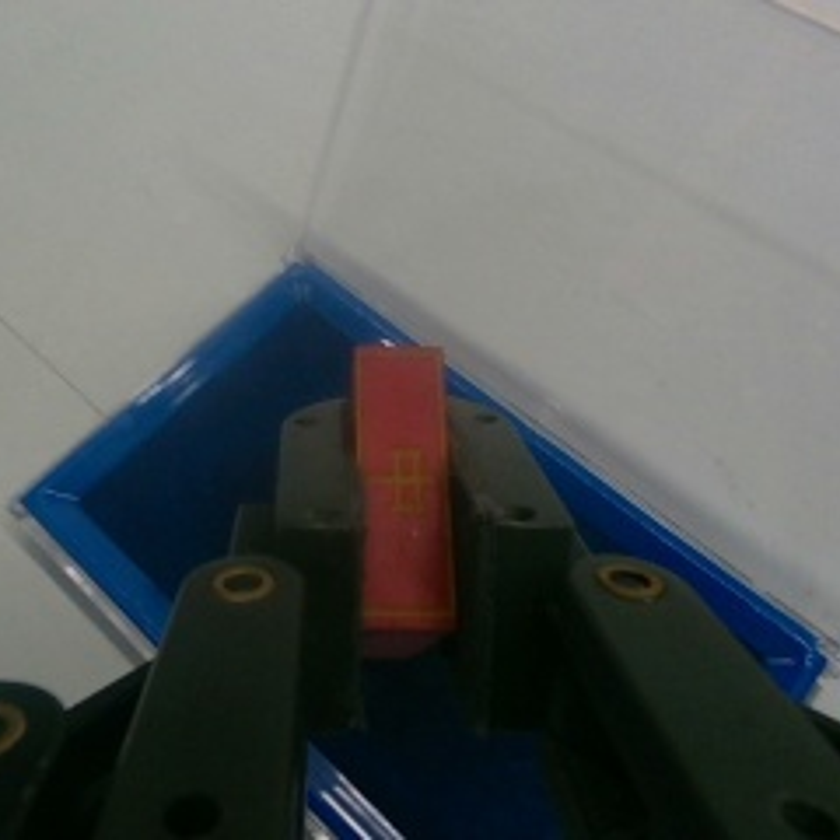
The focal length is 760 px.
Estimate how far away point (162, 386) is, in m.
0.162
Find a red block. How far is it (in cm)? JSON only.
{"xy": [404, 509], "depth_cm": 9.0}
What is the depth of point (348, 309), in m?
0.169
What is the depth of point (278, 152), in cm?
21.6
